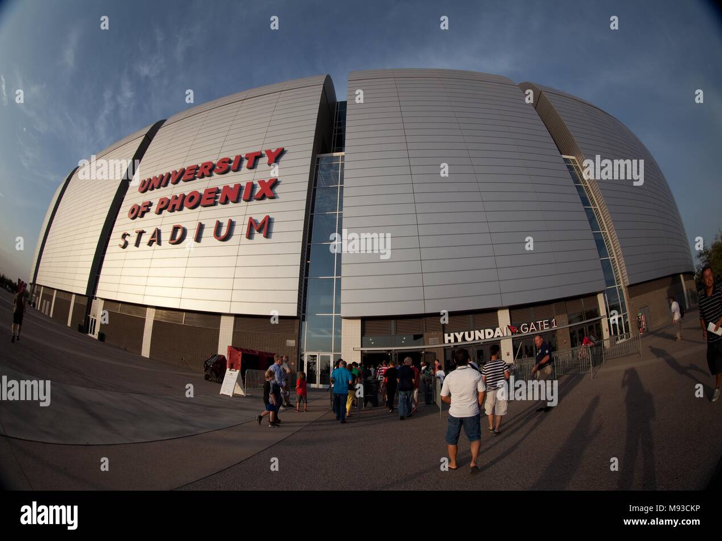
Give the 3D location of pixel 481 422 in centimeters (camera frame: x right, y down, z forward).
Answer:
(318, 402, 668)

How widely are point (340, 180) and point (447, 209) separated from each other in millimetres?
7940

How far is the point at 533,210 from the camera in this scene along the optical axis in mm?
16994

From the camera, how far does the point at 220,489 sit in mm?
2934

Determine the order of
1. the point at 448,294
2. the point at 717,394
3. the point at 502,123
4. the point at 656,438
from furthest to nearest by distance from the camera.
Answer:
the point at 502,123 → the point at 448,294 → the point at 656,438 → the point at 717,394

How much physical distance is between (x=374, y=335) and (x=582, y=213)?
17370mm

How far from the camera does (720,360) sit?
2.66 metres

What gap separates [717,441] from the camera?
2354mm

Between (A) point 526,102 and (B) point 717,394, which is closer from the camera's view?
(B) point 717,394

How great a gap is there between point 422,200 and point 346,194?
16.5 feet

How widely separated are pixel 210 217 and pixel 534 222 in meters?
21.9

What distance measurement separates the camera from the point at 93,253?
17508mm

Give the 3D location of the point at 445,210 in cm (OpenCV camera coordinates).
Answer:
(544, -383, 1625)

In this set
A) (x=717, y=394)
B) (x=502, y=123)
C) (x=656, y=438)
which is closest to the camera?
(x=717, y=394)

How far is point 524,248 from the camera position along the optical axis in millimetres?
16080

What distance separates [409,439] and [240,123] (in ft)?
82.2

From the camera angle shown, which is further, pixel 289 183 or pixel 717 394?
pixel 289 183

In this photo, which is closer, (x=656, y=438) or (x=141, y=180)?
(x=656, y=438)

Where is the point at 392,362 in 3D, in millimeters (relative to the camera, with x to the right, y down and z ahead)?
(1903, 5692, 15591)

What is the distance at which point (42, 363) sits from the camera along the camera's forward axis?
3552 millimetres

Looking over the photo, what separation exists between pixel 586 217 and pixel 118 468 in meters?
25.0

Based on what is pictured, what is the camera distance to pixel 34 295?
4.59m

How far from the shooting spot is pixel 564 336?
54.5 ft
